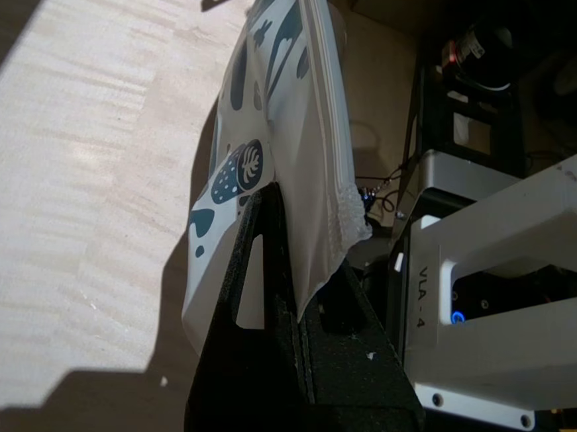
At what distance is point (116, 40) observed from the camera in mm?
258

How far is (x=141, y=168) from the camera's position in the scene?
0.776 feet

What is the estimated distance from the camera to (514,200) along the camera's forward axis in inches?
14.66

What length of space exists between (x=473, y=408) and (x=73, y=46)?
46.6cm

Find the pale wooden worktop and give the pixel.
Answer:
(38, 201)

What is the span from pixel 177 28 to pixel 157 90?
0.05 meters

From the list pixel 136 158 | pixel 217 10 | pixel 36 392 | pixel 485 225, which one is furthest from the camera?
pixel 485 225

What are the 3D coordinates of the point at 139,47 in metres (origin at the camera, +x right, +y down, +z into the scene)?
(-0.095, -0.107, 0.263)

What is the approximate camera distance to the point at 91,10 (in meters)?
0.26

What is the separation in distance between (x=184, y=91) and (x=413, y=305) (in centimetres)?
32.5

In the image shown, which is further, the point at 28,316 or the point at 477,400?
the point at 477,400

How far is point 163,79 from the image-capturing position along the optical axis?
26.2 cm

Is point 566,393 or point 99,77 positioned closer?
point 99,77

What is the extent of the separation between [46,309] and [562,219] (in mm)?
341

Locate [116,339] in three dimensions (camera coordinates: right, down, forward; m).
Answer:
(-0.084, 0.060, 0.202)

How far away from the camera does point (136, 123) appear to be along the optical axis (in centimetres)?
24.5

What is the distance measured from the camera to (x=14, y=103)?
0.22 metres

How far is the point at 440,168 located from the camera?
20.58 inches
